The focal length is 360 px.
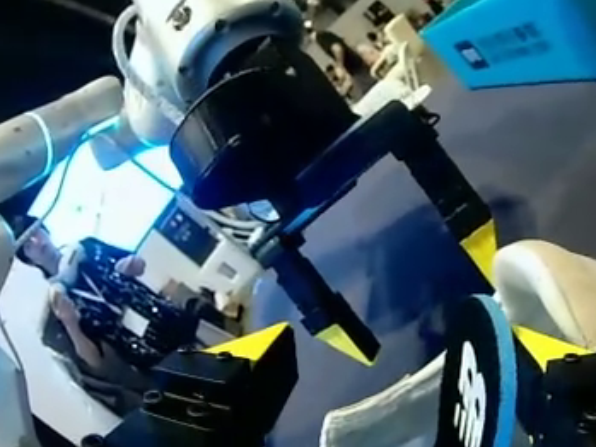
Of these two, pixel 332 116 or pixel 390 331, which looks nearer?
pixel 332 116

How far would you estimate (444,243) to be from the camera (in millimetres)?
353

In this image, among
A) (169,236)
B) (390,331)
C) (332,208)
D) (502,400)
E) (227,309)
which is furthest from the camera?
(169,236)

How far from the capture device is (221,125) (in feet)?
0.431

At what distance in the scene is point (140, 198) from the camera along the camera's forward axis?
1754 millimetres

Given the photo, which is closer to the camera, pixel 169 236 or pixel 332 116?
pixel 332 116

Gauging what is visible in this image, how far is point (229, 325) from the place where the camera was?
375.3 centimetres

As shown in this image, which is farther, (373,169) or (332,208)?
(332,208)

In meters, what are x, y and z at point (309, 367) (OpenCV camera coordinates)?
(0.007, 0.181, 0.430)

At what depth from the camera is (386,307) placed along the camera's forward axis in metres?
0.372

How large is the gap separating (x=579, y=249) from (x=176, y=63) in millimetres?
292

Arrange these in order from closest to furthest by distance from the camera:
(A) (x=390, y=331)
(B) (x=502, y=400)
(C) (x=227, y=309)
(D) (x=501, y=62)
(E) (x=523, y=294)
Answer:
(B) (x=502, y=400)
(E) (x=523, y=294)
(A) (x=390, y=331)
(D) (x=501, y=62)
(C) (x=227, y=309)

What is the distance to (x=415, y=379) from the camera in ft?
0.475

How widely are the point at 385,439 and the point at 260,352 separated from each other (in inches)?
3.61

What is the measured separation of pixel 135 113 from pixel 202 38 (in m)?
0.155

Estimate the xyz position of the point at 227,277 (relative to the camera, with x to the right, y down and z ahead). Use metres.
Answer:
(-0.959, 0.712, 4.744)

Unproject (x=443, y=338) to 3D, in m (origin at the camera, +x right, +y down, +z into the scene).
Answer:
(0.114, 0.097, 0.268)

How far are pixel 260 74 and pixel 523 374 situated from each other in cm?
14.2

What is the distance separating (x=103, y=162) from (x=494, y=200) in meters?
0.632

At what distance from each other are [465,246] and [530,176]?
0.656 feet

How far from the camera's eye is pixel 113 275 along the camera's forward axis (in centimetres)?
141.2

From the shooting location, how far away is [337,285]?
522 millimetres

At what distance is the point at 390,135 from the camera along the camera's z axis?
167 millimetres
